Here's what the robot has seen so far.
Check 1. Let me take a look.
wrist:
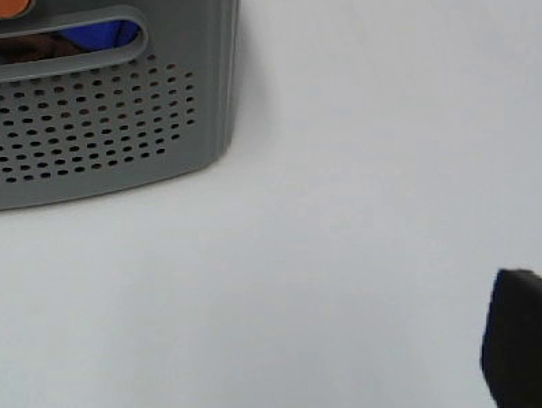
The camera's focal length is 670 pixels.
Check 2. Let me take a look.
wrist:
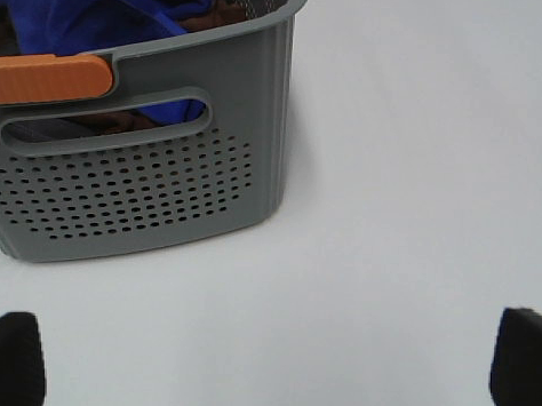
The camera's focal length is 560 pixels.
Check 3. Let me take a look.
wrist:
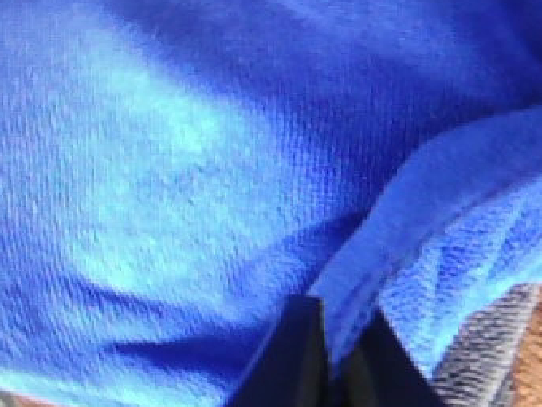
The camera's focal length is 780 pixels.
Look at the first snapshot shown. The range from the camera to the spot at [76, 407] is 363mm.
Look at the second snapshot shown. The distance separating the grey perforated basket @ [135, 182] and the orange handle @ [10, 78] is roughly 108mm.
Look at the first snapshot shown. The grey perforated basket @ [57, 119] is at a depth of 364mm.
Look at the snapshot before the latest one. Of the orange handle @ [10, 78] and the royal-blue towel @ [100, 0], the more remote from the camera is the royal-blue towel.
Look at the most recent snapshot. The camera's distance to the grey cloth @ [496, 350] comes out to 166mm.
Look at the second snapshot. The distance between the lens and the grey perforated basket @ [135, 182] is 375mm.
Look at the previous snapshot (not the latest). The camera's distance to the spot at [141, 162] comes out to 362mm.
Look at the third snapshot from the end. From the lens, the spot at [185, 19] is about 337mm away.
